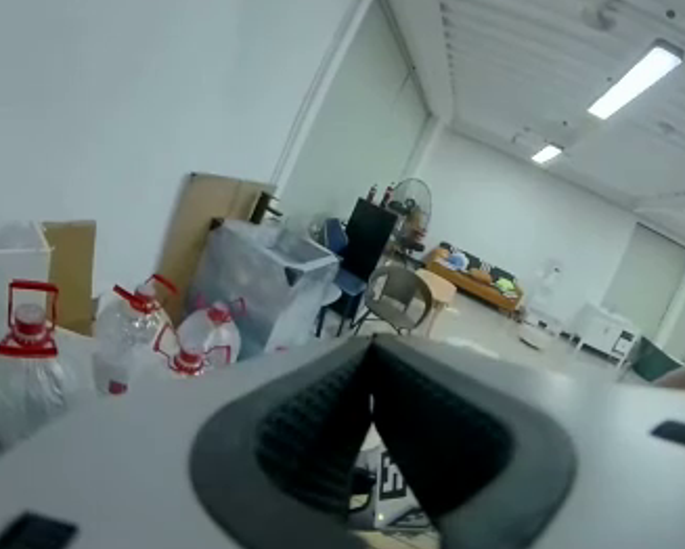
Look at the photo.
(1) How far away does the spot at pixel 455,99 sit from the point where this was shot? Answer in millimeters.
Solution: 4246 millimeters
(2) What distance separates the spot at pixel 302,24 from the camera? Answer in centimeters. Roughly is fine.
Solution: 117 centimeters
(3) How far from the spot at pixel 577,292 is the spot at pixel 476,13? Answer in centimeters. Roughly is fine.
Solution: 528 centimeters
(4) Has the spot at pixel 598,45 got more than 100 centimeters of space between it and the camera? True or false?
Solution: true
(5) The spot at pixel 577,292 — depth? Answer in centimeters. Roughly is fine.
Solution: 515 centimeters
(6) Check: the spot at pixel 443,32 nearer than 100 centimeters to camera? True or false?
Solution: false
